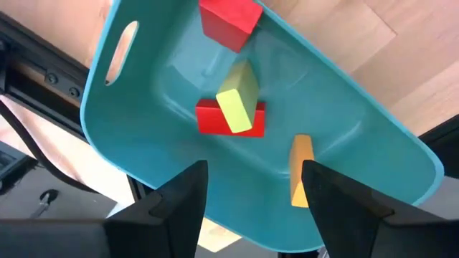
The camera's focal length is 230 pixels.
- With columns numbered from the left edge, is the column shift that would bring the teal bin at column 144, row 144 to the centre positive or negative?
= positive
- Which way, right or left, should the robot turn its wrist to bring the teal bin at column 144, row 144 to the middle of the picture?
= left
